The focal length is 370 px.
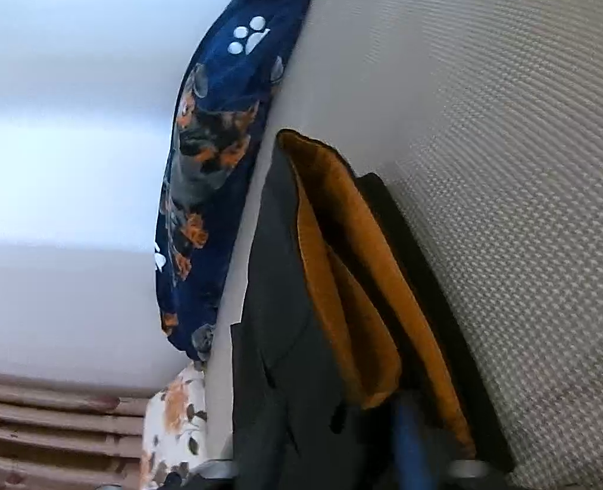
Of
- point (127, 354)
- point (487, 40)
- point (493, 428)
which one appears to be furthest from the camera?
point (127, 354)

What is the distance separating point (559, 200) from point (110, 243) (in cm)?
94.3

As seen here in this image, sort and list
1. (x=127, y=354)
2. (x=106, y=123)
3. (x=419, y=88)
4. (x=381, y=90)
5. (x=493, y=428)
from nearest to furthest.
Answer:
1. (x=493, y=428)
2. (x=419, y=88)
3. (x=381, y=90)
4. (x=106, y=123)
5. (x=127, y=354)

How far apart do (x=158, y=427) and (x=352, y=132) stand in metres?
1.10

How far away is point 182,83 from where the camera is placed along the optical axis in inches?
23.32

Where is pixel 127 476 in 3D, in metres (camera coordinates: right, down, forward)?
(-0.665, 0.798, 1.028)

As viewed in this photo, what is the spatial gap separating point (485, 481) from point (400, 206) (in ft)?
0.49

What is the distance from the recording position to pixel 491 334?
0.12 metres

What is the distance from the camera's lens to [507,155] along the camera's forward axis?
0.12m

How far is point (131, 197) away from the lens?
782mm

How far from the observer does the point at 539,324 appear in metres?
0.10

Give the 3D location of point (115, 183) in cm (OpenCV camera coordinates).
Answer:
(-42.0, -15.3, 74.7)

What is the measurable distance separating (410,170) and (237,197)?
46.7 centimetres

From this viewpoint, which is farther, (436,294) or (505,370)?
(436,294)

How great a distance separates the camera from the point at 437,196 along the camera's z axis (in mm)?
162

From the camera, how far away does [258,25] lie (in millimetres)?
492

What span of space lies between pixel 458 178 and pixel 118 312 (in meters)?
1.08

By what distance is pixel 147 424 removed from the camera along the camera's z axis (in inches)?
41.23

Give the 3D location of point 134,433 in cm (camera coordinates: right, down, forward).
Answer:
(-65.6, 67.6, 114.9)

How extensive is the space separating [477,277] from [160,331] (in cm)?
112.0

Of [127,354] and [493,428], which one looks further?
[127,354]

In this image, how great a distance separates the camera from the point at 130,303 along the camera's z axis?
0.99 meters

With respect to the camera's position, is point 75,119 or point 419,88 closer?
point 419,88
